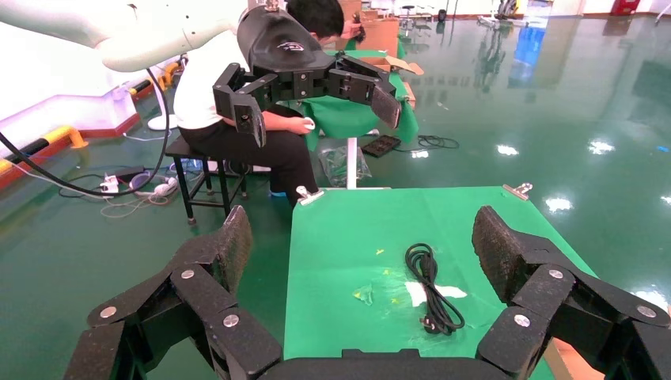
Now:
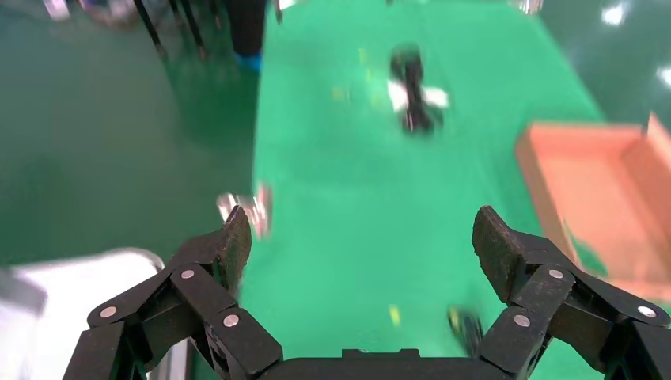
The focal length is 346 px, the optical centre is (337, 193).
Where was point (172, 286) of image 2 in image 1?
on the gripper
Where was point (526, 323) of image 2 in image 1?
on the gripper
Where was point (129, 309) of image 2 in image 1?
on the gripper
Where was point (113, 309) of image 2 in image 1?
on the gripper
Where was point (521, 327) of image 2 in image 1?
on the gripper
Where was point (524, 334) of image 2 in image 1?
on the gripper
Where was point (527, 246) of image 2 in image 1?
on the gripper
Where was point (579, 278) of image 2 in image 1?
on the gripper
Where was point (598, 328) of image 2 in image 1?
on the gripper
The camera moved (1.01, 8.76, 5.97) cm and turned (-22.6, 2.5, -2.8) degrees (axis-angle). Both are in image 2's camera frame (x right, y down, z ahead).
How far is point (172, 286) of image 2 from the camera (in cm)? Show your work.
In image 1: it moves with the camera, so can't triangulate
Depth ≈ 9.8 cm
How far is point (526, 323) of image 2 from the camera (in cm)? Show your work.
In image 1: it moves with the camera, so can't triangulate
Depth ≈ 7.8 cm
